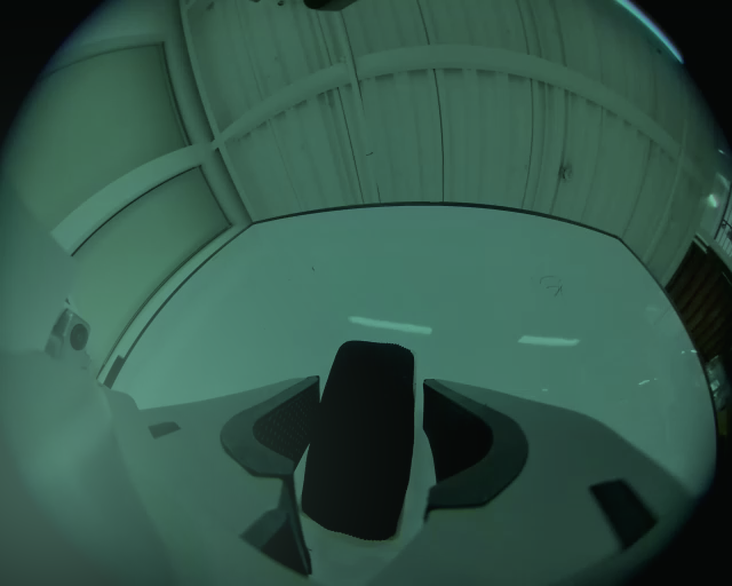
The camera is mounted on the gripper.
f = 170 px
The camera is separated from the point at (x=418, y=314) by 16 cm.
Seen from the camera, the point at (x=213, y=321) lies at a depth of 20 cm.
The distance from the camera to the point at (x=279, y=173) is 139 cm.
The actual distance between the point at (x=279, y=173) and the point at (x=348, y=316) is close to 189 cm.
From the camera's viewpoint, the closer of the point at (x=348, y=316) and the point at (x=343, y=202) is the point at (x=348, y=316).
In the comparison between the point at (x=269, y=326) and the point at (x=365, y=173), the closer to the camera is the point at (x=269, y=326).
